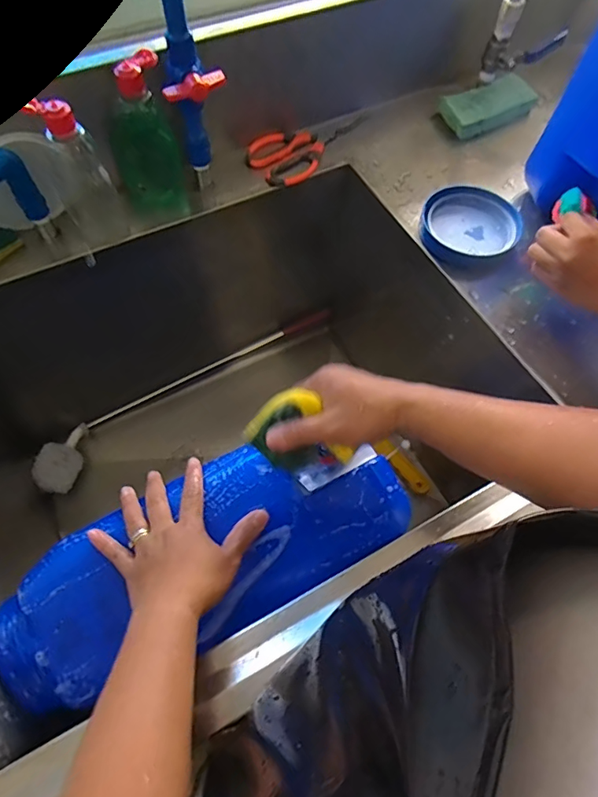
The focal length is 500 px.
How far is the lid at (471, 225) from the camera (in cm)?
62.3
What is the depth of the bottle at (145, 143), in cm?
59.1
